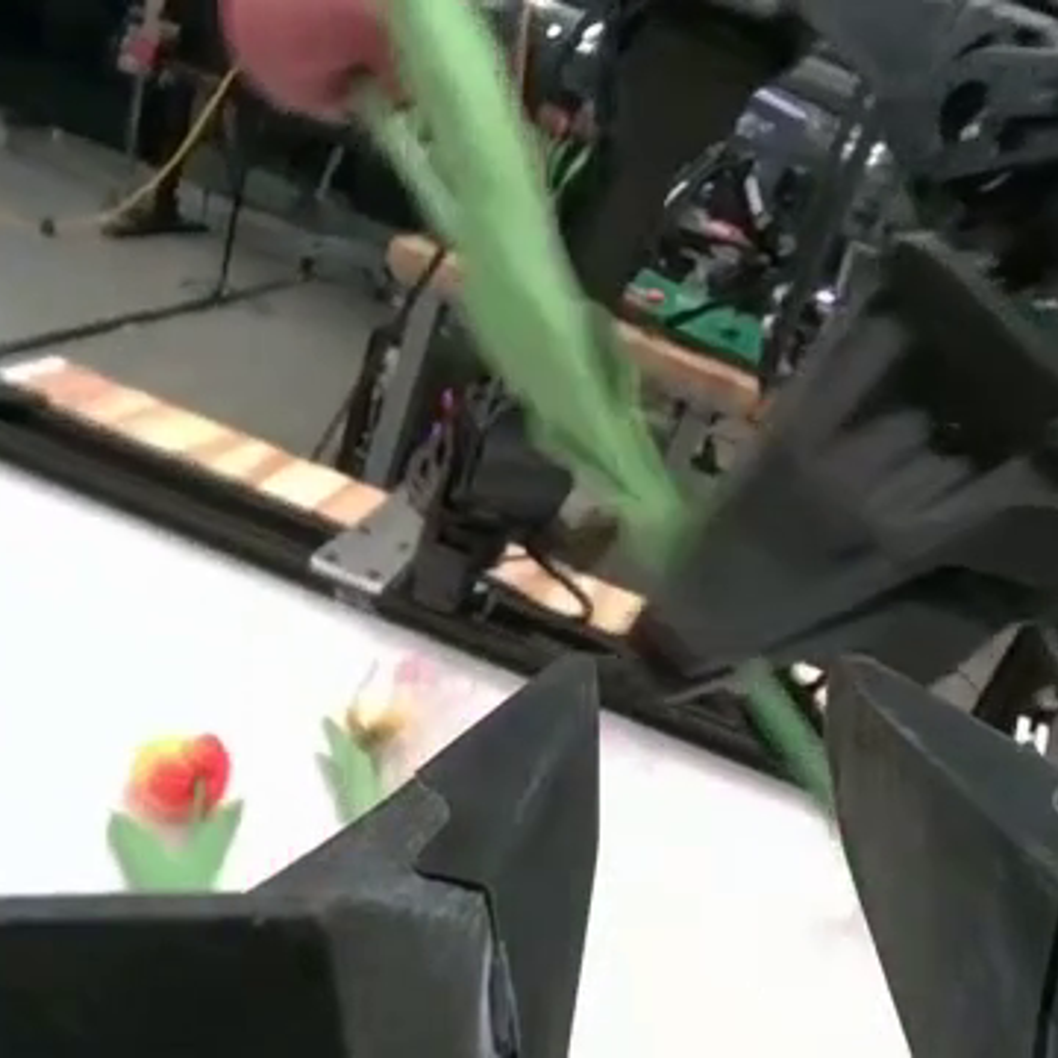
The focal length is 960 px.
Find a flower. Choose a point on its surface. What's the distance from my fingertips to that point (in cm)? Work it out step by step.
Where the fingertips would meet: at (715, 704), depth ≈ 11.0 cm
Flower: at (183, 765), depth ≈ 40.4 cm
Ahead = object depth - fingertip depth = 40.4 - 11.0 = 29.4 cm
Right of the fingertips ≈ -19.9 cm
Down from the fingertips ≈ 7.8 cm
Distance = sqrt(ahead^2 + right^2 + down^2) = sqrt(29.4^2 + (-19.9)^2 + 7.8^2) = 36.3 cm
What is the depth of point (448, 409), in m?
0.581
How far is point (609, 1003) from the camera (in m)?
0.408
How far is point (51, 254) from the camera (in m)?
3.510
